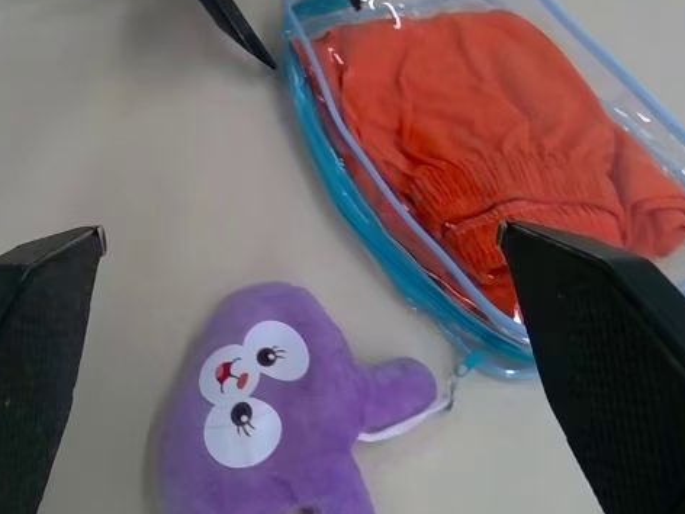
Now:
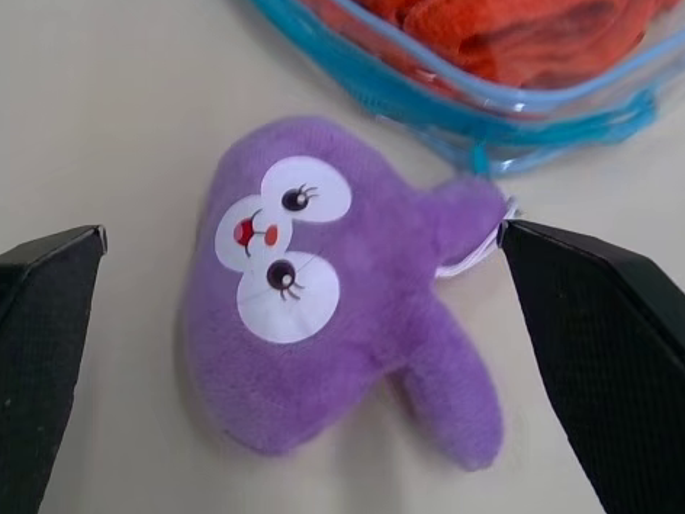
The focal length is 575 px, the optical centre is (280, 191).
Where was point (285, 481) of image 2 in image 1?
out of view
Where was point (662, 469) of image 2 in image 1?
on the gripper
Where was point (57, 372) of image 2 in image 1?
on the gripper
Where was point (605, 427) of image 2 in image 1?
on the gripper
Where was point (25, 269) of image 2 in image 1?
on the gripper
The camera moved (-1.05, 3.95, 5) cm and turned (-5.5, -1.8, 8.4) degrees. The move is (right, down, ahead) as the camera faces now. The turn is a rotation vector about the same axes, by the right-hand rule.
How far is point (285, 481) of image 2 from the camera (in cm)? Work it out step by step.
In image 1: out of view, so can't triangulate
Depth by eye ≈ 15.3 cm
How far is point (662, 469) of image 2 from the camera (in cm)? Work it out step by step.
In image 1: it moves with the camera, so can't triangulate
Depth by eye ≈ 6.2 cm
